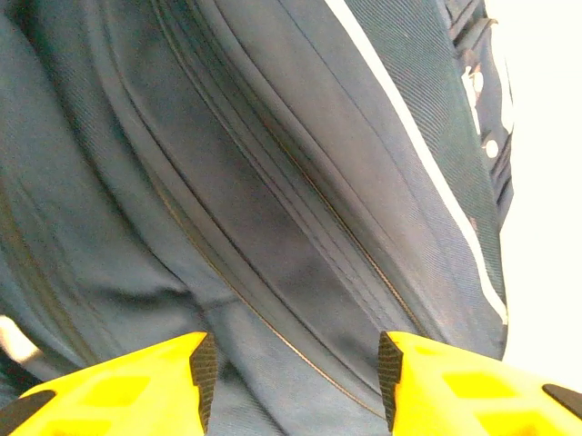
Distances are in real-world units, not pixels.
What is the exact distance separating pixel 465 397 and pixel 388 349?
26 mm

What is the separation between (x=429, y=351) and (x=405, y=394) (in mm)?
11

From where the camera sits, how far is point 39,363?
0.177m

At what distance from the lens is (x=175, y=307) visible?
0.562ft

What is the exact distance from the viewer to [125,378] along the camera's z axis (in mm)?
71

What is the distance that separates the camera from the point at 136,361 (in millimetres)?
75

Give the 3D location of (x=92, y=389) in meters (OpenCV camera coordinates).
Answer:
(-0.037, 0.032, 0.065)

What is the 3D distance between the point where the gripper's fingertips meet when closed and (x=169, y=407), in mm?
38

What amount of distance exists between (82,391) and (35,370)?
151 mm

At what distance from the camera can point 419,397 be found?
0.066m

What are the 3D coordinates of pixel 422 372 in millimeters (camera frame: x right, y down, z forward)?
(25, 30, 68)

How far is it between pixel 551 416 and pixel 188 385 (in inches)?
2.53

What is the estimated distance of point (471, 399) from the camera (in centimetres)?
6.1

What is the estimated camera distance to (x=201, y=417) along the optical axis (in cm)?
8.3

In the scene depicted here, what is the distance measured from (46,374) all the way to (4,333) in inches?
1.16

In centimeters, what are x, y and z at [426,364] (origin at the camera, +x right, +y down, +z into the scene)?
(2.7, 2.9, 7.1)

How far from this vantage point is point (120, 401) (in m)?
0.062

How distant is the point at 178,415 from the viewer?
2.66 inches

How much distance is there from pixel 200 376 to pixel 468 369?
0.189 ft
